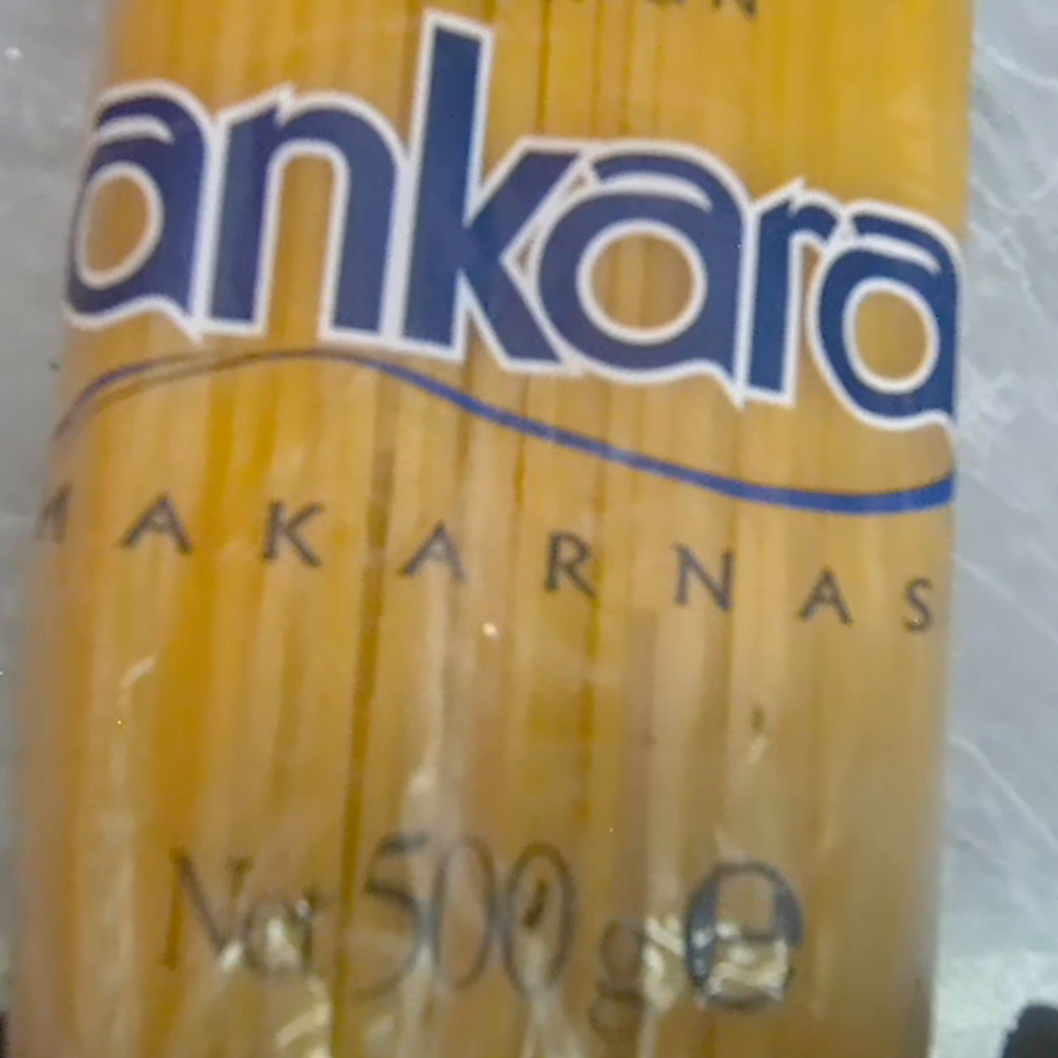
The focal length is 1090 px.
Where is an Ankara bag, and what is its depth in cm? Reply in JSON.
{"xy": [517, 509], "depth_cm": 7.8}
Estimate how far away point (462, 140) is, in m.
0.081
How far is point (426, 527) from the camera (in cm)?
7.7
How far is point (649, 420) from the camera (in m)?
0.080
